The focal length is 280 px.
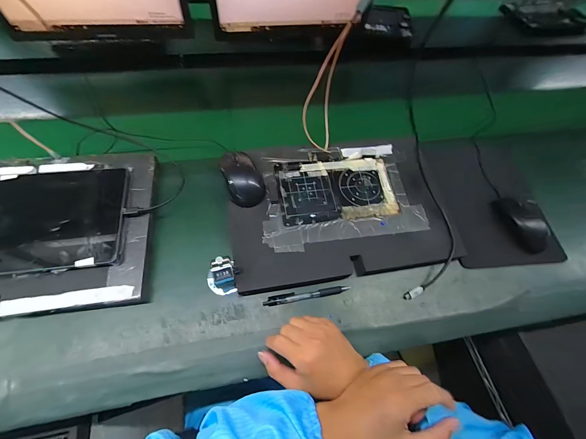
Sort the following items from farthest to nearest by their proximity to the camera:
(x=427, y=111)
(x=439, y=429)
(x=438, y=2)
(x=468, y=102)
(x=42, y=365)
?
1. (x=438, y=2)
2. (x=427, y=111)
3. (x=468, y=102)
4. (x=42, y=365)
5. (x=439, y=429)

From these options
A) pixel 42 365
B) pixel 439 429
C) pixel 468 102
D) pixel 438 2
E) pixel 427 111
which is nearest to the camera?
pixel 439 429

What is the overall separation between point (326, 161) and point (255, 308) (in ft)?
0.967

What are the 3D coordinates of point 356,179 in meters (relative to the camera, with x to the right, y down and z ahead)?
(0.119, -0.075, 0.521)

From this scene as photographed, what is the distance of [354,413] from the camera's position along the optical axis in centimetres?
31.1

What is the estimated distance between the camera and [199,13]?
0.691 meters

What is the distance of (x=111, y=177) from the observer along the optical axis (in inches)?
18.33

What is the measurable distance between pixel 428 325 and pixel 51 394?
0.525 m

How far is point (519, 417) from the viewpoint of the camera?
52.6 cm

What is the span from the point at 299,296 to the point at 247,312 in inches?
3.29

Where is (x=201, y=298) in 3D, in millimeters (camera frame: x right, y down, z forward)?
(-143, 123, 433)

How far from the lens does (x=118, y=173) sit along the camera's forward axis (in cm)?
47.1

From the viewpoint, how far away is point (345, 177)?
1.710 feet

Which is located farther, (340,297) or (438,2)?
(438,2)

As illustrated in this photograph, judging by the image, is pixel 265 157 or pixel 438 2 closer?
pixel 265 157

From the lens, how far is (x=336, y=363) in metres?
0.358

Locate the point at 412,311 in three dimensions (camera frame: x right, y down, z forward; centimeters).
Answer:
(19.5, 15.0, 45.4)

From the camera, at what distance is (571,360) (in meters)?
0.602

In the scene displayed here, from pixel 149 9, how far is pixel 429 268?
0.758 m

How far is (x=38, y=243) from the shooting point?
0.406m

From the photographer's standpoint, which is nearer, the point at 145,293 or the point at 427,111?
the point at 145,293

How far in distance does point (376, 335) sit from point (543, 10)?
1082 mm

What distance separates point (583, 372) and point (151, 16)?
3.932 ft
